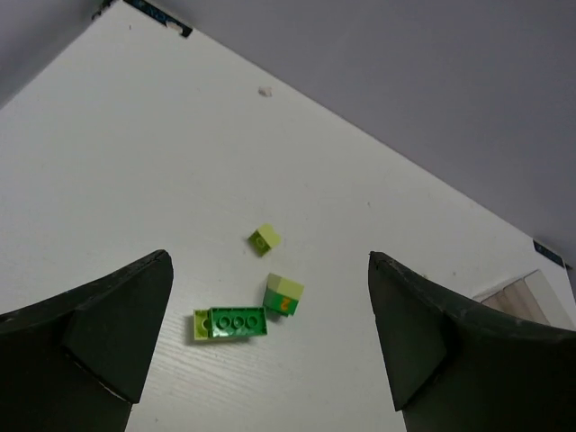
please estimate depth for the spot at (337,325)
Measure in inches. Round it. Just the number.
19
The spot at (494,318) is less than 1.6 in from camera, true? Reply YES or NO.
NO
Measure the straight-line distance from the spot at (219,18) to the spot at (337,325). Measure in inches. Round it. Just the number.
21
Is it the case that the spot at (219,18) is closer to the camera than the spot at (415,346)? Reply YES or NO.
NO
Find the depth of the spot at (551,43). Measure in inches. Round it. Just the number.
20
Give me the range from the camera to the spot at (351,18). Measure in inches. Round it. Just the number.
21
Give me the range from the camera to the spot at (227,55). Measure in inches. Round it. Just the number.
24
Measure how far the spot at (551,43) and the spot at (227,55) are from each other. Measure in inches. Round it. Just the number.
20
